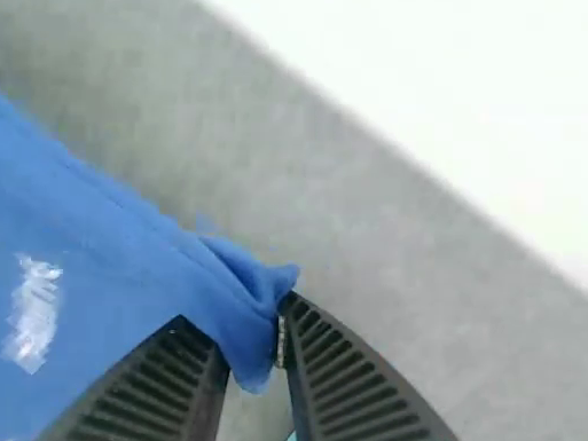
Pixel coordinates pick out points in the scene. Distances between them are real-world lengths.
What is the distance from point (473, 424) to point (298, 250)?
20.9 centimetres

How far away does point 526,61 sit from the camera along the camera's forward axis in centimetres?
41.4

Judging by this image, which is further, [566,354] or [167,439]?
[566,354]

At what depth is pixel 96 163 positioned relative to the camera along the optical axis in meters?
0.364

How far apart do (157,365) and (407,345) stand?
0.361 meters

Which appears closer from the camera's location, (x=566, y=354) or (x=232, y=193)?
(x=232, y=193)

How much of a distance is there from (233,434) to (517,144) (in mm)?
347

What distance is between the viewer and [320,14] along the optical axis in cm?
43.9

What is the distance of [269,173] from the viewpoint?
431 mm

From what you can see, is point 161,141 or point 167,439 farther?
point 161,141

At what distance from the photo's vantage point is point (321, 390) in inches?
3.81

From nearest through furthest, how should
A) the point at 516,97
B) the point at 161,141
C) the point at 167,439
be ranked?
1. the point at 167,439
2. the point at 161,141
3. the point at 516,97

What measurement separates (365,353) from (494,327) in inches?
16.85

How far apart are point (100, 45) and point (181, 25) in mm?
76

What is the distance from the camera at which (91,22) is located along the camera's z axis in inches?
15.77

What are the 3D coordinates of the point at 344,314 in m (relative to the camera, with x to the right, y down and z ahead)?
(0.041, 0.076, 0.415)

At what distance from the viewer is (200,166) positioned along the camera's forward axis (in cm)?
40.2

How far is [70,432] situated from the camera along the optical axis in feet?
0.269

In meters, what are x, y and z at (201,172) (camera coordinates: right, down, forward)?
(-0.072, -0.037, 0.400)

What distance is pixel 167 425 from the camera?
8.8 centimetres

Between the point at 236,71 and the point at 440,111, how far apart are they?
7.38 inches

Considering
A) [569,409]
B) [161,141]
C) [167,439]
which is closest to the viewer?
[167,439]

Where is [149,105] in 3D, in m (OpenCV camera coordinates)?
(-0.111, -0.089, 0.400)
